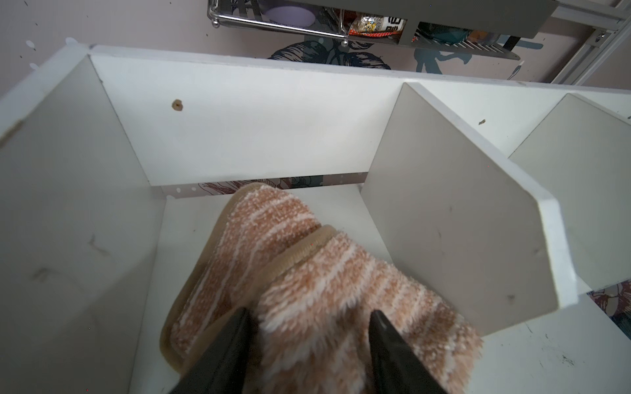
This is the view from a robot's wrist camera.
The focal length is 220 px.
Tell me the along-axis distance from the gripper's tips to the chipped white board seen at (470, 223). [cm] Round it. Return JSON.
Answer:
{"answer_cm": 3}
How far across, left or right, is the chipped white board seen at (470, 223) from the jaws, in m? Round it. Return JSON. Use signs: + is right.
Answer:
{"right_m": 0.08}
